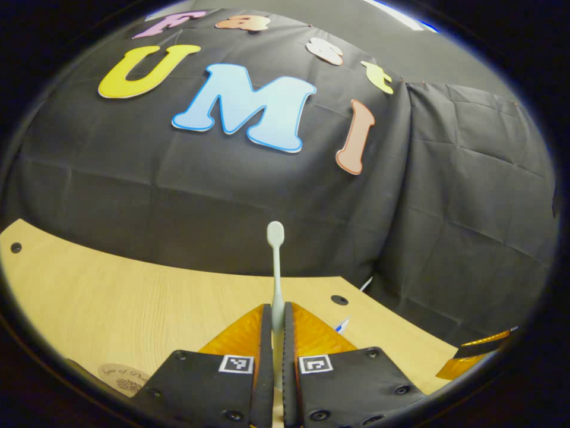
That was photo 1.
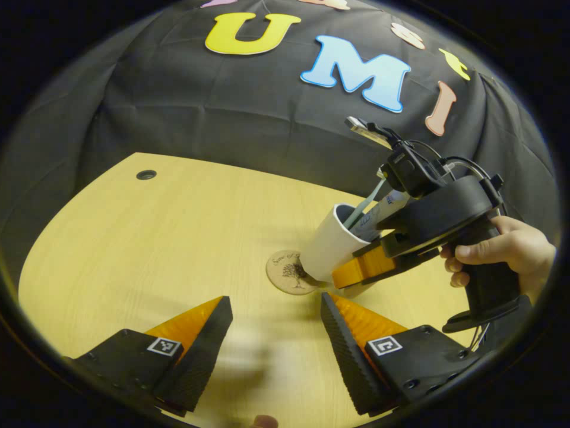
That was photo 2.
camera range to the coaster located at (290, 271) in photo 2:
12 in
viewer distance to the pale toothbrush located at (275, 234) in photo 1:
6 in
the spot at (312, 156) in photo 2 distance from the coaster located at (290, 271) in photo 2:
22 in
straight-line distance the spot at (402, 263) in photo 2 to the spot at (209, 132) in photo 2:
30 in
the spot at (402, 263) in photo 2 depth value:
7 in
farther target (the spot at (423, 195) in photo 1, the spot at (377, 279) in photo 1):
The spot at (377, 279) in photo 1
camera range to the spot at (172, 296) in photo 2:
8 in
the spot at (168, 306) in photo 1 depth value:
11 in
